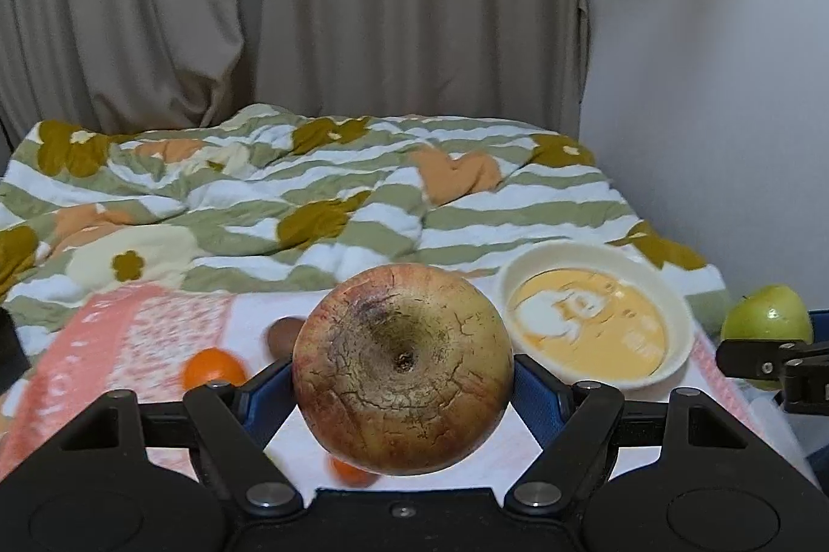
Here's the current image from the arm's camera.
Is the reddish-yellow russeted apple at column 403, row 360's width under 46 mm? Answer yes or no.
No
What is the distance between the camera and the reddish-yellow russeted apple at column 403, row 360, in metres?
0.125 m
